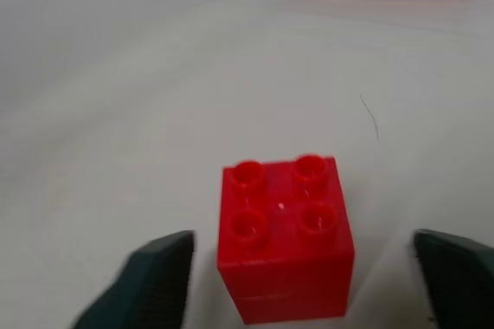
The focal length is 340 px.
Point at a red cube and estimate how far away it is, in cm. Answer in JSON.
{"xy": [285, 248], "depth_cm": 7.4}
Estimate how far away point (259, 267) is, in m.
0.07
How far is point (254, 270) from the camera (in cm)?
7.3
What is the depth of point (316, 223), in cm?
8.0
